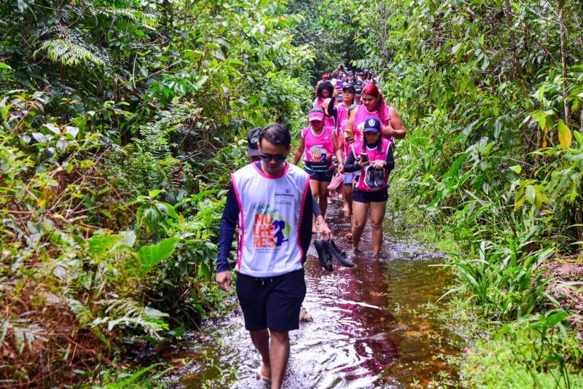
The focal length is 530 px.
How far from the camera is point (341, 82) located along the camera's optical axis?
567 inches

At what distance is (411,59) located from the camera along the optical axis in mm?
11031

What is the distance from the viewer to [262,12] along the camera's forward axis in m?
9.26

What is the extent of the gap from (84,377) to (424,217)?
6.70 metres

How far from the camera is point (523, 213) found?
5.96 meters

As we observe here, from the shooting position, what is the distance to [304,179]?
156 inches

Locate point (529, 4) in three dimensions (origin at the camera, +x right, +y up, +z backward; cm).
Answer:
(278, 222, -623)

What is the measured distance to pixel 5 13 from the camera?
18.4ft

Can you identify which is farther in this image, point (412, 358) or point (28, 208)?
point (412, 358)

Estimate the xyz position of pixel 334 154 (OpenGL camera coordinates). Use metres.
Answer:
(0.70, 0.65, -8.57)

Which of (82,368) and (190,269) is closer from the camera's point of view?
(82,368)

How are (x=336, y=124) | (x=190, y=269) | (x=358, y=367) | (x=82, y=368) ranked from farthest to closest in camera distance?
(x=336, y=124) → (x=190, y=269) → (x=358, y=367) → (x=82, y=368)

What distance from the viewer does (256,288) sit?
3.83 metres

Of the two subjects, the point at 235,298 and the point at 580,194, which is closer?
the point at 580,194

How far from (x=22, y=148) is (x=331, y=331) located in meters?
3.21

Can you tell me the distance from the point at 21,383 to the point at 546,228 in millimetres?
4995

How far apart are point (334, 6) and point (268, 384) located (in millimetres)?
18785

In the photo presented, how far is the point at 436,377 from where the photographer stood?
399cm

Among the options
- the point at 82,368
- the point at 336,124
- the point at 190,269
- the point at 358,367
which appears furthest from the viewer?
the point at 336,124

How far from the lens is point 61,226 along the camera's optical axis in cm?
374

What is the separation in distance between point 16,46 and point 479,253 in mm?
5341

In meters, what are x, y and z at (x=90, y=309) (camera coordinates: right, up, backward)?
(-1.37, -0.78, -3.64)

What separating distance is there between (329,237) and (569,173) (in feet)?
6.59
